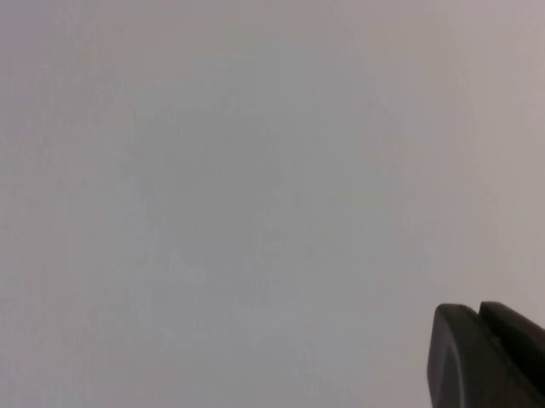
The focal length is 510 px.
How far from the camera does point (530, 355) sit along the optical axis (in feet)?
0.289

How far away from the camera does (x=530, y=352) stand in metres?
0.089
